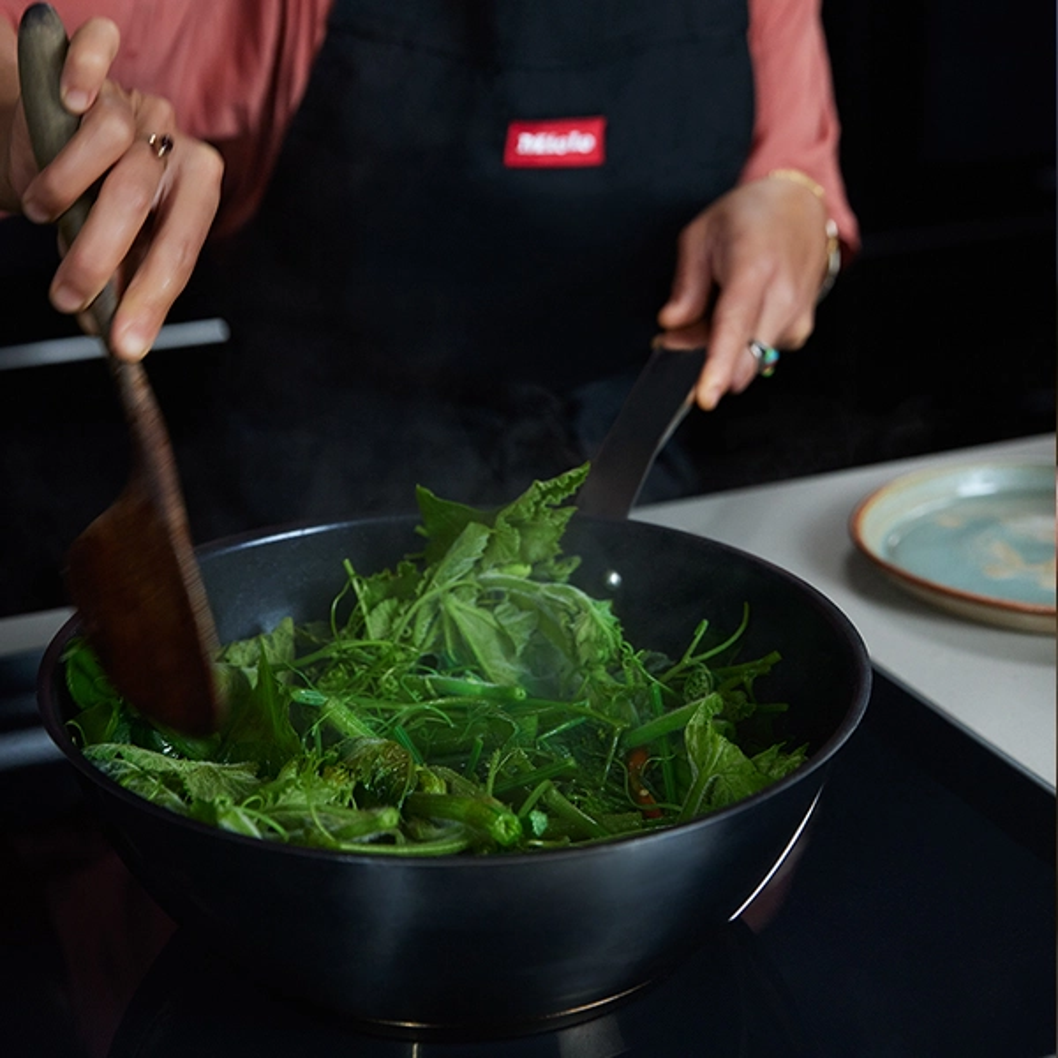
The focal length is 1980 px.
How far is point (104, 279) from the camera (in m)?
0.737
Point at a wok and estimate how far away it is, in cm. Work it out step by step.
Position in the image: (526, 896)
Opposite edges: (152, 889), (864, 706)
Size in pixels = sqrt((864 - 152)^2 + (889 - 706)^2) = 735 px
True size: about 23.9 cm
Depth = focal length * true size / size in pixels = 1980 * 23.9 / 735 = 64.4 cm
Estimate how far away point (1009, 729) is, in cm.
88.1
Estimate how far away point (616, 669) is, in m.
0.821
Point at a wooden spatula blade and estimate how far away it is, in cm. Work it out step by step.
Position in the image: (147, 614)
Opposite edges: (106, 510), (194, 734)
Size in pixels = sqrt((194 - 106)^2 + (734 - 510)^2) = 241 px
True size: about 8.8 cm
Depth = focal length * true size / size in pixels = 1980 * 8.8 / 241 = 72.3 cm
